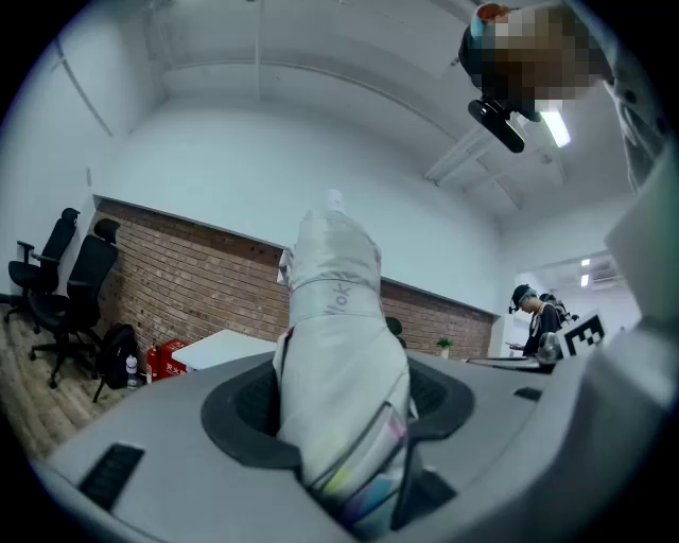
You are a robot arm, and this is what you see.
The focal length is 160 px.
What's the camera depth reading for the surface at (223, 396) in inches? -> Around 1.9 in.
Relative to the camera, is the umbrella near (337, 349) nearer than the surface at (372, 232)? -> Yes.
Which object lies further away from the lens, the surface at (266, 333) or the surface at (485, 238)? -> The surface at (485, 238).
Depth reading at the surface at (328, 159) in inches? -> Around 51.7 in.
